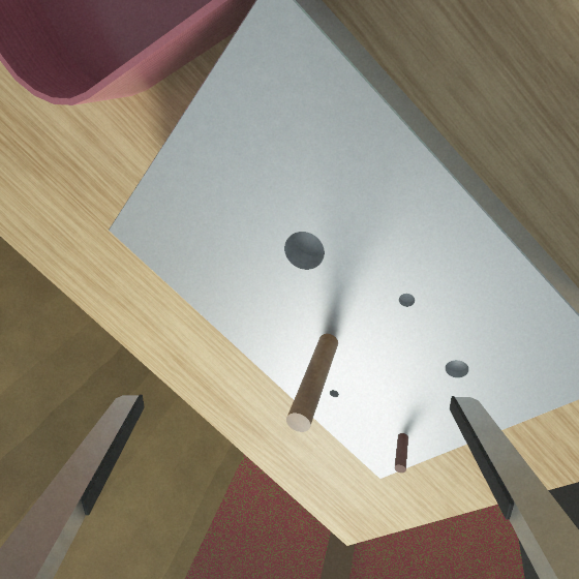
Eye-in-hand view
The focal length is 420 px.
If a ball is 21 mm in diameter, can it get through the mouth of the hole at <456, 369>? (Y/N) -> N
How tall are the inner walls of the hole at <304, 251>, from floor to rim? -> 14 mm
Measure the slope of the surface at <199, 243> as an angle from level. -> 0°
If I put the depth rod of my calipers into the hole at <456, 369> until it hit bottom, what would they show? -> 4 mm
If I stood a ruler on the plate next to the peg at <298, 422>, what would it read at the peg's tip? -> 49 mm
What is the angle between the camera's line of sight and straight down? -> 34°
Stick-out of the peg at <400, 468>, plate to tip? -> 19 mm
